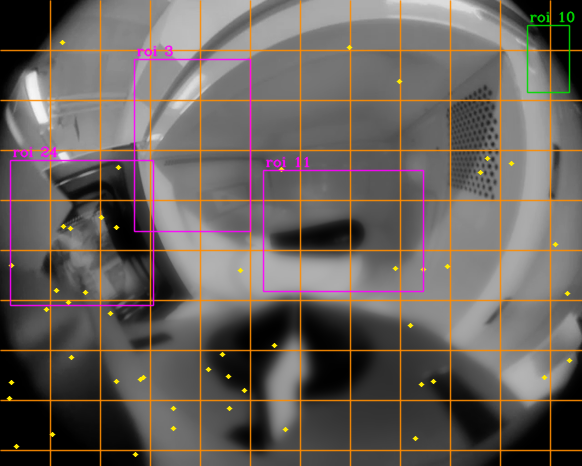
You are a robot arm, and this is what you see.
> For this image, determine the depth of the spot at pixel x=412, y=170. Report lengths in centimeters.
12.0 cm
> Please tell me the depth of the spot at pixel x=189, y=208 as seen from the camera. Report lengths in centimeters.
17.6 cm
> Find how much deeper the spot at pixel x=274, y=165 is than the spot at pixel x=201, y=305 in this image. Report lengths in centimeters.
13.7 cm
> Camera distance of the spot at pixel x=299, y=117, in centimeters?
16.8 cm
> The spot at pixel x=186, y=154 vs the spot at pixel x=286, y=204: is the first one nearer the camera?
Yes
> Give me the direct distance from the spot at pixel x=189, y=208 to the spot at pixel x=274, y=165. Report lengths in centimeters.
21.6 cm
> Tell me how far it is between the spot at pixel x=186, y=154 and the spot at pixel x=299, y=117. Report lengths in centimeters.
16.3 cm
